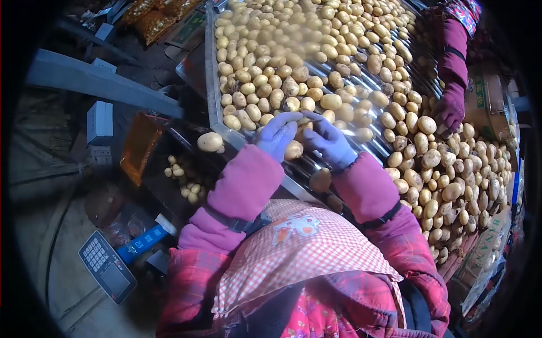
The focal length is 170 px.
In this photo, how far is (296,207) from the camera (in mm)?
364

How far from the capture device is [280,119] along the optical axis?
0.295m

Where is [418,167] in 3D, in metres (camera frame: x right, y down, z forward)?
(0.413, -0.014, 0.370)

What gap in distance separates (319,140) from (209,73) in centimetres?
33.7

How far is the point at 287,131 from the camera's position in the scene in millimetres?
272

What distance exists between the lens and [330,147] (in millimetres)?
288

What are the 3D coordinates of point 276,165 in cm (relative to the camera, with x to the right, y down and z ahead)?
(0.4, -1.2, 27.6)

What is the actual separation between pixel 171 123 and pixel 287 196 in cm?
115.8

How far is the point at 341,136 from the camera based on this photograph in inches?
11.41

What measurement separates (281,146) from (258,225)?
155 mm

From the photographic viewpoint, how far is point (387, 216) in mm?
268

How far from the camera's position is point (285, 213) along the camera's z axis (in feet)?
1.180

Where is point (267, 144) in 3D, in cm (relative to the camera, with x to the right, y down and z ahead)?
(-1.0, -4.3, 26.5)

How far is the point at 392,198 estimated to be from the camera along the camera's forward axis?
10.21 inches

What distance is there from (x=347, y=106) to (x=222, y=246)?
407 mm

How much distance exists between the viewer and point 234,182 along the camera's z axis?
24.9 centimetres

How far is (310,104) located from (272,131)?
0.159 metres

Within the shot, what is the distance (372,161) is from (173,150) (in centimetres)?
74.3
